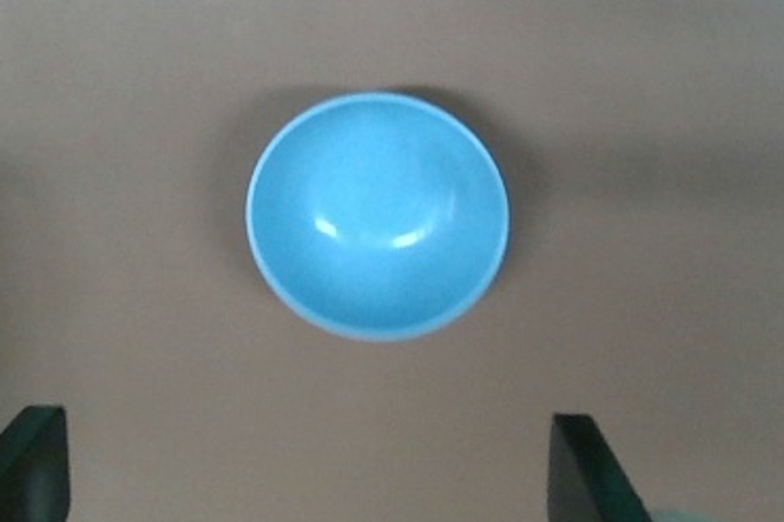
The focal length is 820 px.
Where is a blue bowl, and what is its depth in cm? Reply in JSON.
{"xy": [377, 197], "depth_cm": 47.2}
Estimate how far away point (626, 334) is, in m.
0.49
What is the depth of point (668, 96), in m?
0.45
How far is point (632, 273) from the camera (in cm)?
48.2
